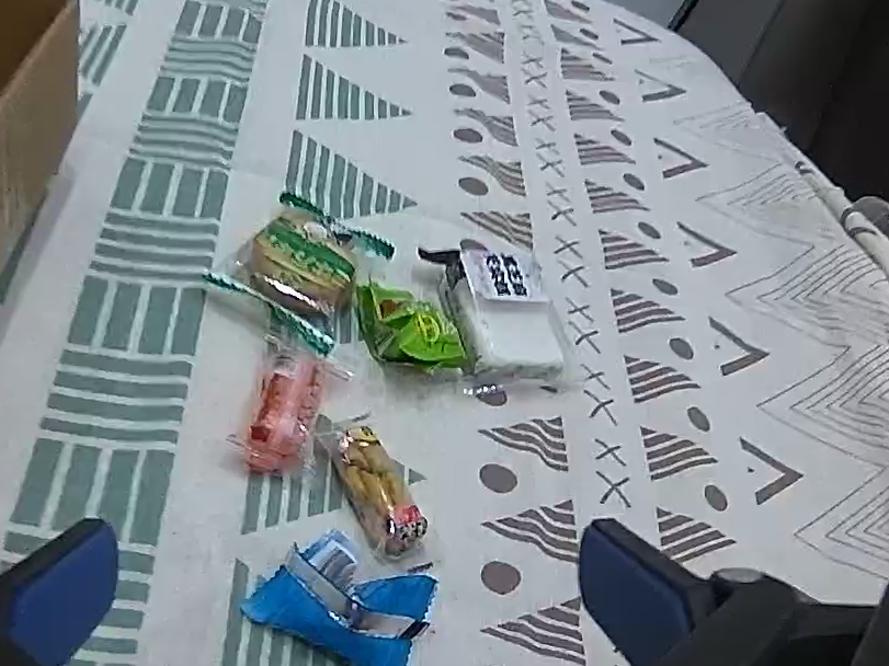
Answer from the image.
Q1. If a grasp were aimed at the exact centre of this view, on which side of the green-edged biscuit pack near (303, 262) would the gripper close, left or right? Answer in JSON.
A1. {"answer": "right"}

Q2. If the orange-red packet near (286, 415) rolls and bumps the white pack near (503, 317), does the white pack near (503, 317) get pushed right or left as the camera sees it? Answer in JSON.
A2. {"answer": "right"}

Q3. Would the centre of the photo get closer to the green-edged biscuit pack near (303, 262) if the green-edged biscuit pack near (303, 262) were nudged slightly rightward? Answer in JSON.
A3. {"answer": "yes"}

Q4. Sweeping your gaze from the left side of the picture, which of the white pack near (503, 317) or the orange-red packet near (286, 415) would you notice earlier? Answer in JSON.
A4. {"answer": "the orange-red packet"}

